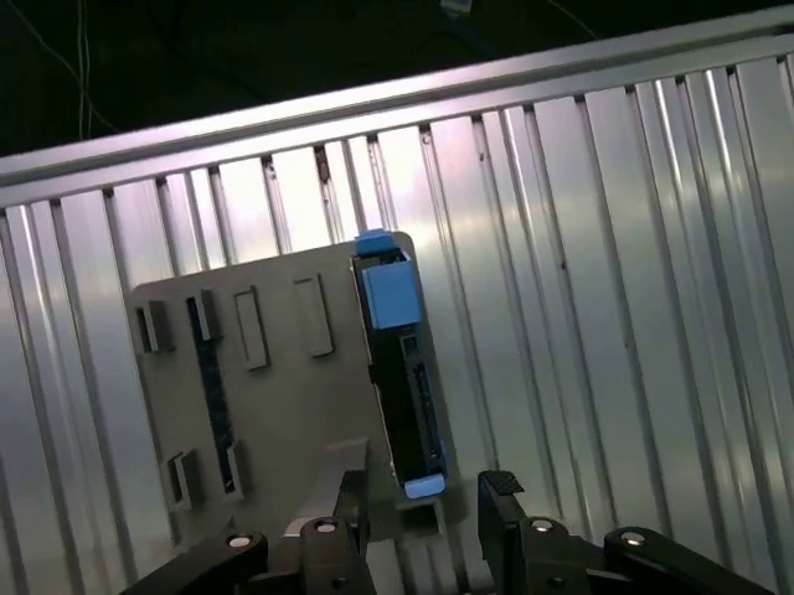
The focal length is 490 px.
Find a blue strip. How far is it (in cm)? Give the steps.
Pixel: (428, 486)
Opposite edges: (406, 491), (445, 482)
Size in pixels = √((445 - 406)² + (491 - 482)²) = 40 px
True size ≈ 1.6 cm
Distance from the camera = focal length × true size / size in pixels = 490 × 1.6 / 40 = 19.6 cm
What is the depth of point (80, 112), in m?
1.182
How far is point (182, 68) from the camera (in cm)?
118.3
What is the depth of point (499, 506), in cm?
12.9
